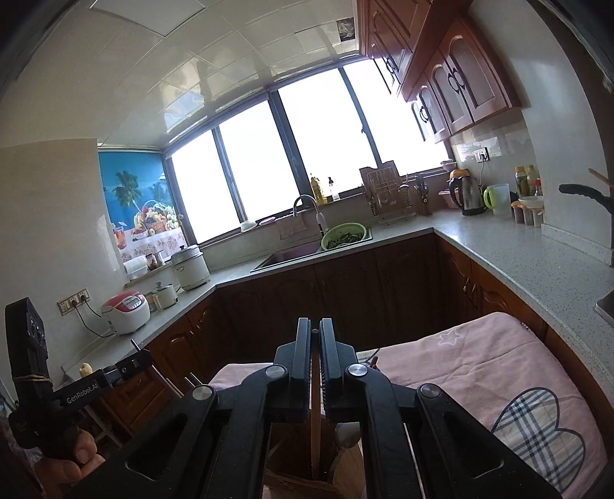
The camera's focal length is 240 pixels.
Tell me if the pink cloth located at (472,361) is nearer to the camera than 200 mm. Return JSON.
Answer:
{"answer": false}
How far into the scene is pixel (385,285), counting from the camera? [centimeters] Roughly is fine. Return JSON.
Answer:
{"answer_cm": 132}
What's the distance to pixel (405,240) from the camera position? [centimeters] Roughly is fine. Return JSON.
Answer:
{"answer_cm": 122}
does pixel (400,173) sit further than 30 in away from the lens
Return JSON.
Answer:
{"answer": true}
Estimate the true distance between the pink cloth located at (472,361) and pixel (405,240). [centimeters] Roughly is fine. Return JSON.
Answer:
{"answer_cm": 96}
